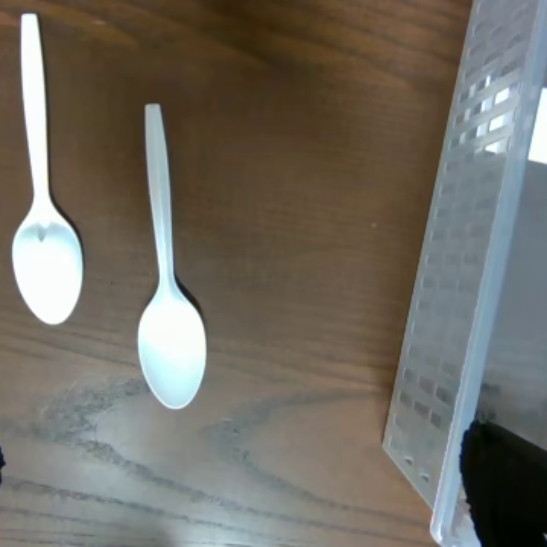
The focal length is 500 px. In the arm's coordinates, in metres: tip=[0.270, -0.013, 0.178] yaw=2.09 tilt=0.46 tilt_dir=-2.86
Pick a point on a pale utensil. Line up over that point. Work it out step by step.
Pale utensil: pixel (172, 348)
Going straight down, the gripper lands at: (185, 329)
Offset right in the image ≈ -0.007 m
Offset up in the image ≈ -0.011 m
Image right, in the arm's axes = (cos(yaw), sin(yaw)) = (cos(2.09), sin(2.09)) = (-0.496, 0.868)
Image up, in the arm's axes = (-sin(yaw), cos(yaw)) = (-0.868, -0.496)
Move = offset right × image right + offset up × image up = -0.007 × (-0.496, 0.868) + (-0.011) × (-0.868, -0.496) = (0.013, -0.001) m
New position = tip + move = (0.270, -0.013) + (0.013, -0.001) = (0.283, -0.014) m
Distance to move = √(0.013² + (-0.001)²) = 0.013 m
Lined up before the move (within 0.02 m)? 0.013 < 0.02, so yes
